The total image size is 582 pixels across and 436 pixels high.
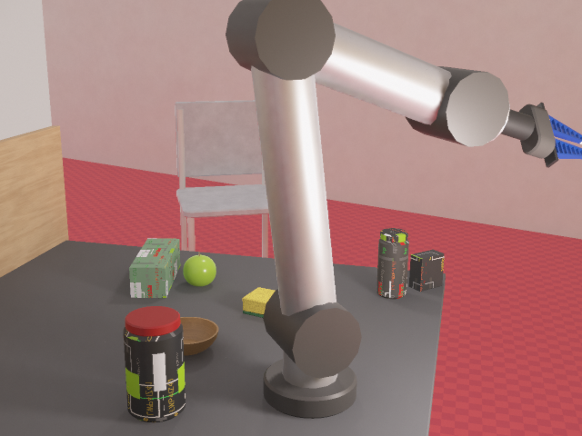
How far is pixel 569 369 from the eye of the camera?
2.671 metres

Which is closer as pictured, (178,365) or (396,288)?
(178,365)

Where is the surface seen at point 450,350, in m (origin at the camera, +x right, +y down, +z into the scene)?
(0.604, 0.501, 2.806)

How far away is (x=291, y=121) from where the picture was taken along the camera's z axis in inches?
38.27

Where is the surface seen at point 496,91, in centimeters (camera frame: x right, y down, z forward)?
(30.0, -18.5, 108.3)

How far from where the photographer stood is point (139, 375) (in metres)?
1.039

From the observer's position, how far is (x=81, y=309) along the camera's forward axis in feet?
4.792

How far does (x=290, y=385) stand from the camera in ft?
3.621

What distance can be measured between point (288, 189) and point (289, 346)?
0.228m

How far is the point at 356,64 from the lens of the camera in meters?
0.993

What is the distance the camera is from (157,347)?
3.368 ft

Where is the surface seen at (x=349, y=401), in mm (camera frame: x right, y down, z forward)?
(87, 275, 1103)

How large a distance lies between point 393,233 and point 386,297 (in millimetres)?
135

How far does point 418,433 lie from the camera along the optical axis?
1.047 m

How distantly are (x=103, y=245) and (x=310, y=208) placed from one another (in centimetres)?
98.3

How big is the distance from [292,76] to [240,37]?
8.8cm

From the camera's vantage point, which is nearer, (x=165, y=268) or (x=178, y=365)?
(x=178, y=365)

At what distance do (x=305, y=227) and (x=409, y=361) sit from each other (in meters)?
0.380

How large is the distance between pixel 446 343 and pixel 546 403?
499 mm

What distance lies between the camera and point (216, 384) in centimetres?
117.4
